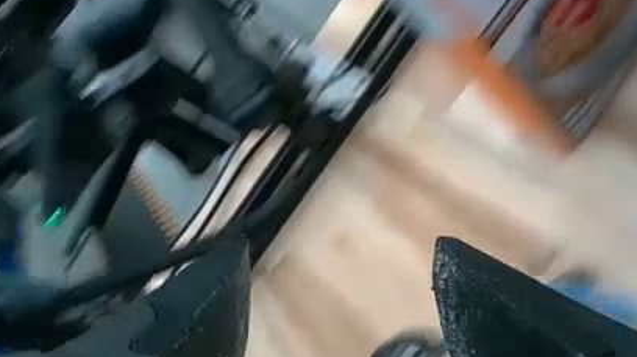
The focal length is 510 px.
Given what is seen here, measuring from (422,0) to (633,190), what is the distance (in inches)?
9.59

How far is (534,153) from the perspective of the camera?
479 millimetres

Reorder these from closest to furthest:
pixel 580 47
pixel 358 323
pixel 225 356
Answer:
1. pixel 225 356
2. pixel 580 47
3. pixel 358 323

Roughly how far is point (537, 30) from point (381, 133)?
0.902 ft

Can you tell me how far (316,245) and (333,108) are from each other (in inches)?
6.85

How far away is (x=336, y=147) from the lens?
652 mm

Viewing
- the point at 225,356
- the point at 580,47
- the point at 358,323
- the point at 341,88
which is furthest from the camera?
the point at 341,88

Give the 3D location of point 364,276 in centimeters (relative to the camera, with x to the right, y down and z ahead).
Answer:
(4.8, 10.5, 54.7)

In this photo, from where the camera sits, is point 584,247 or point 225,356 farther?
point 584,247

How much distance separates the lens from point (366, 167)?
609 mm

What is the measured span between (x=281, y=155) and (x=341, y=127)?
9.6cm

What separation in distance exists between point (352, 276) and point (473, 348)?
472 millimetres

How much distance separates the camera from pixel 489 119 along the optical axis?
0.525m

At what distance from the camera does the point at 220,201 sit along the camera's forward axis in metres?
0.747

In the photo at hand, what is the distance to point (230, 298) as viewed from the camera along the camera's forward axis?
0.092 m

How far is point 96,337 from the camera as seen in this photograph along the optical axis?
6.2 centimetres

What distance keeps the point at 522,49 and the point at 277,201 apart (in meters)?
0.378

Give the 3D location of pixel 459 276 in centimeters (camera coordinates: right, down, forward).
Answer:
(2.7, 1.9, 9.8)

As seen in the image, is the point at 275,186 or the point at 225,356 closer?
the point at 225,356

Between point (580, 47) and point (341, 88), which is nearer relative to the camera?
point (580, 47)

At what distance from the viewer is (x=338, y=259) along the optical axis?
1.908 feet

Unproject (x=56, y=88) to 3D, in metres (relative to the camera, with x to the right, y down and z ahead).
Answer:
(-0.147, -0.051, 0.275)

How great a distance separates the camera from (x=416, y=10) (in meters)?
0.325
